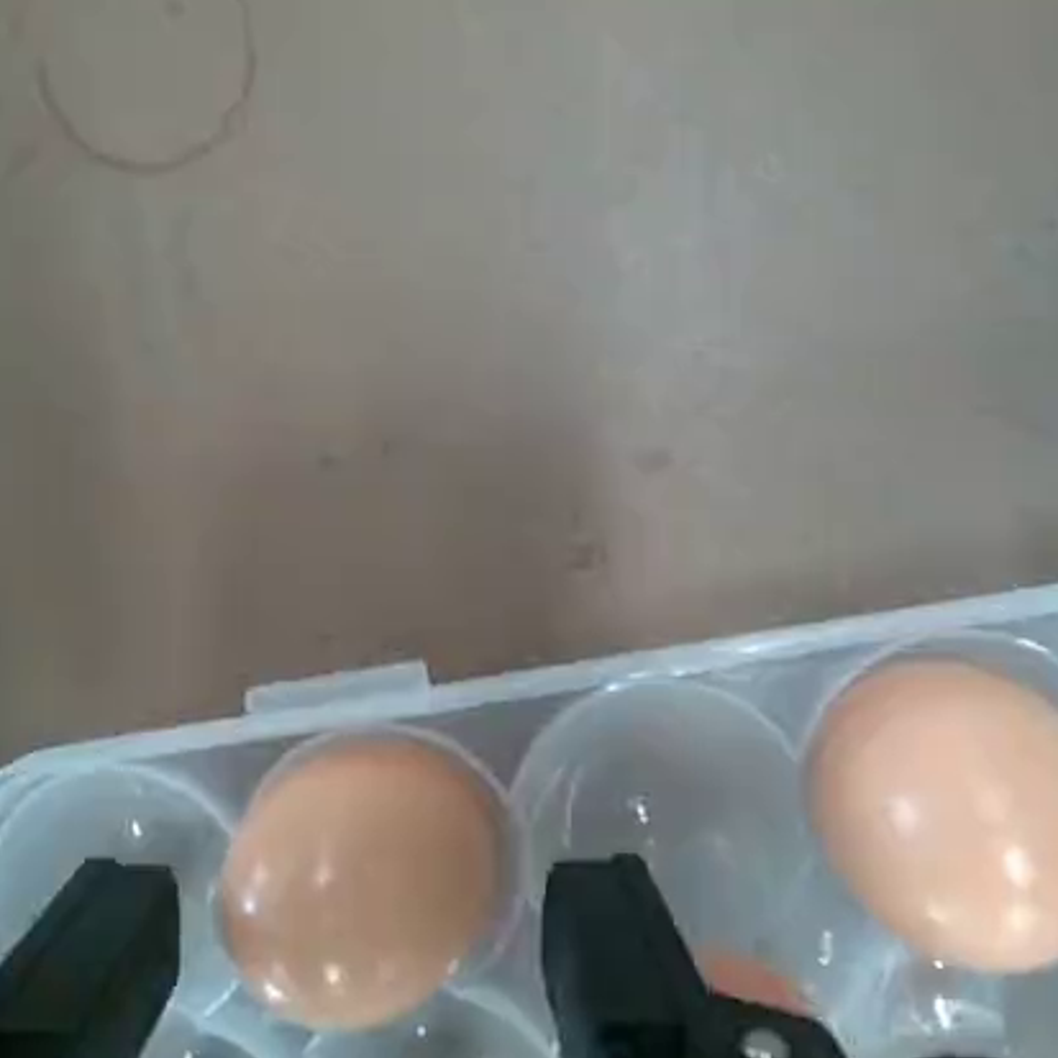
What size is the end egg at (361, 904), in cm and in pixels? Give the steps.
True span ≈ 4.2 cm
Endpoints: (361, 739), (361, 1025)
Span in pixels = 1025 - 739 = 286 px
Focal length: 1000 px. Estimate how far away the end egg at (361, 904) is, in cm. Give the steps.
Distance = focal length · true span / span in pixels = 1000 · 4.2 / 286 = 14.7 cm
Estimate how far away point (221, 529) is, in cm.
19.4
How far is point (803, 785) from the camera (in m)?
0.164
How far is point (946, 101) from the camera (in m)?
0.174
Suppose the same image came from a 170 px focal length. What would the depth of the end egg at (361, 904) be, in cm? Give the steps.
Distance = focal length · true span / span in pixels = 170 · 4.2 / 286 = 2.5 cm
